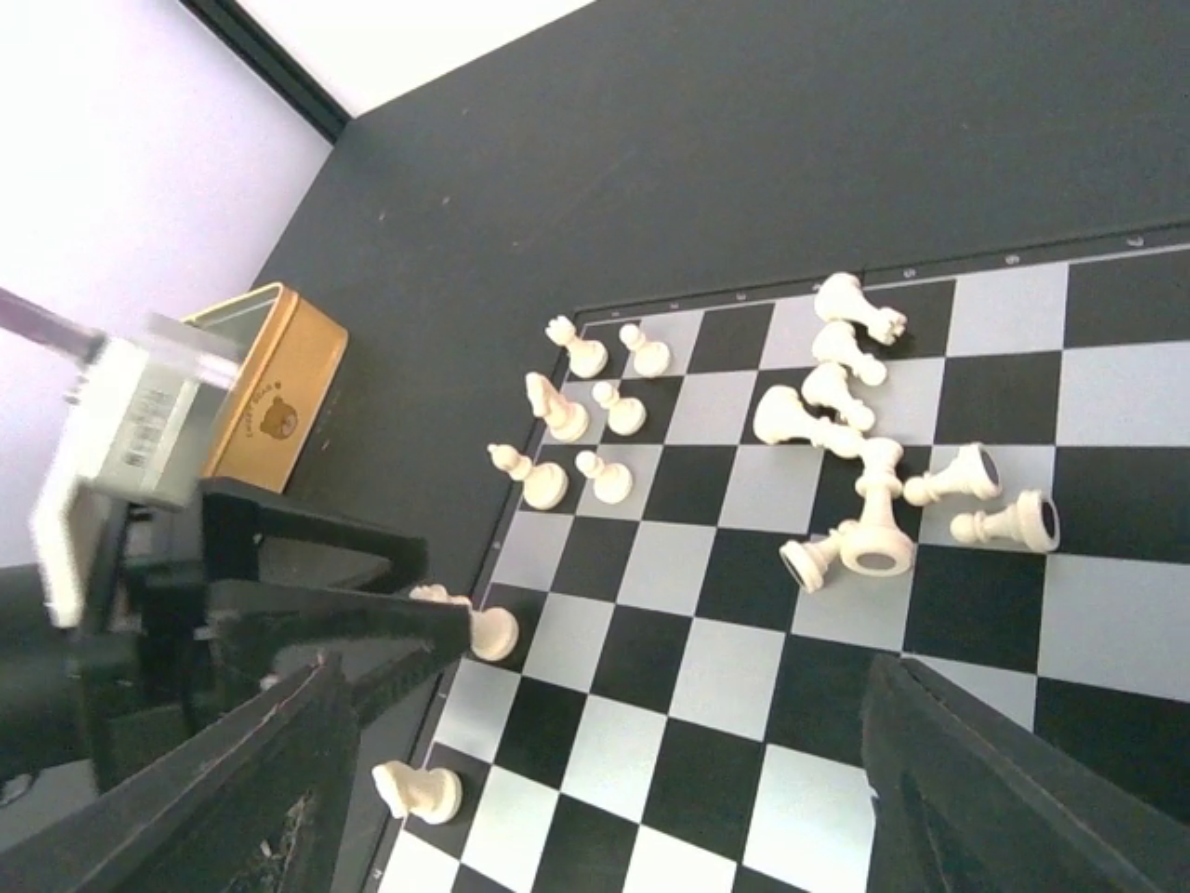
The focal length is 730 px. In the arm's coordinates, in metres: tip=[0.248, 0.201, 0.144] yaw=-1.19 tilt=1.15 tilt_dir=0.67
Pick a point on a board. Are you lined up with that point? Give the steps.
Board: pixel (662, 739)
Going straight down, the gripper lands at: (872, 822)
Error right in the picture: about -0.058 m
Error up in the picture: about 0.027 m
Picture right, in the arm's axes = (cos(yaw), sin(yaw)) = (cos(-1.19), sin(-1.19)) = (0.372, -0.928)
Picture up, in the arm's axes = (-sin(yaw), cos(yaw)) = (0.928, 0.372)
Move = error right * picture right + error up * picture up = -0.058 * (0.372, -0.928) + 0.027 * (0.928, 0.372) = (0.003, 0.064) m
Goal = tip + move = (0.248, 0.201) + (0.003, 0.064) = (0.251, 0.265) m
Length of the move = sqrt(0.003^2 + 0.064^2) = 0.064 m
Lined up (within 0.02 m)? 0.064 >= 0.02, so no
